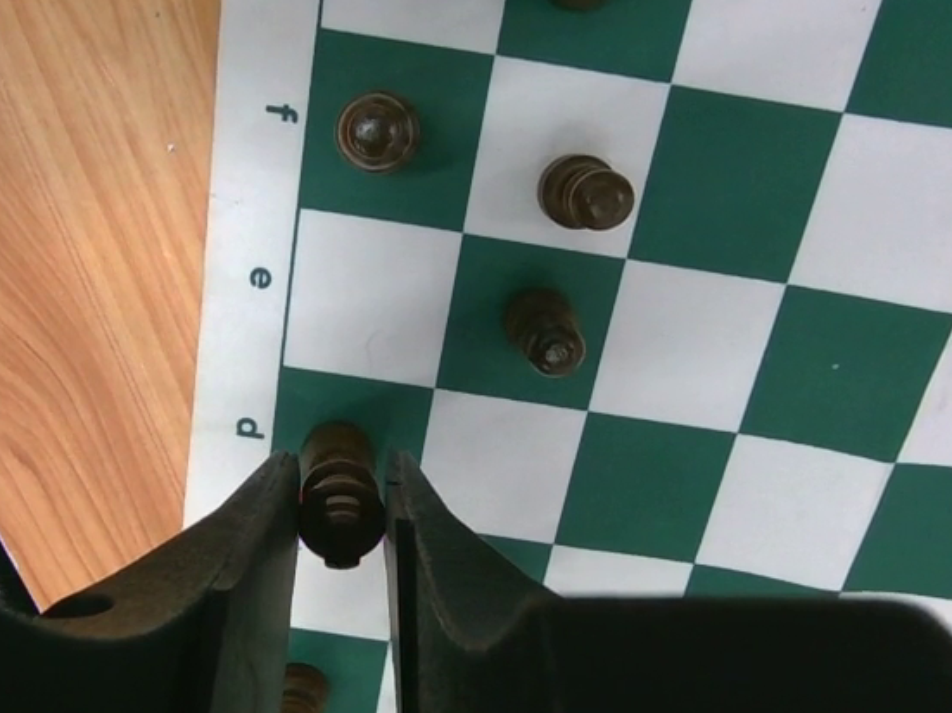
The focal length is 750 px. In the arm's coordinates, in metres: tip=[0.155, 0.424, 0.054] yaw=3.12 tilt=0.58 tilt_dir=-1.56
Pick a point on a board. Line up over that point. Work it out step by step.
Board: pixel (823, 427)
Where the gripper would land: (341, 469)
Offset right in the image ≈ 0.113 m
Offset up in the image ≈ -0.002 m
Image right, in the arm's axes = (cos(yaw), sin(yaw)) = (cos(3.12), sin(3.12)) = (-1.000, 0.022)
Image up, in the arm's axes = (-sin(yaw), cos(yaw)) = (-0.022, -1.000)
Move = offset right × image right + offset up × image up = 0.113 × (-1.000, 0.022) + (-0.002) × (-0.022, -1.000) = (-0.113, 0.004) m
Target = tip + move = (0.155, 0.424) + (-0.113, 0.004) = (0.042, 0.428) m
Length of the move = √((-0.113)² + 0.004²) = 0.113 m
Lined up before moving (within 0.02 m)? 0.113 ≥ 0.02, so no
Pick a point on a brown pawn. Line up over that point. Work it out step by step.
Brown pawn: pixel (375, 121)
Where the gripper would land: (341, 469)
Offset right in the image ≈ 0.007 m
Offset up in the image ≈ 0.066 m
Image right, in the arm's axes = (cos(yaw), sin(yaw)) = (cos(3.12), sin(3.12)) = (-1.000, 0.022)
Image up, in the arm's axes = (-sin(yaw), cos(yaw)) = (-0.022, -1.000)
Move = offset right × image right + offset up × image up = 0.007 × (-1.000, 0.022) + 0.066 × (-0.022, -1.000) = (-0.008, -0.066) m
Target = tip + move = (0.155, 0.424) + (-0.008, -0.066) = (0.147, 0.358) m
Length of the move = √((-0.008)² + (-0.066)²) = 0.066 m
Lined up before moving (within 0.02 m)? 0.066 ≥ 0.02, so no
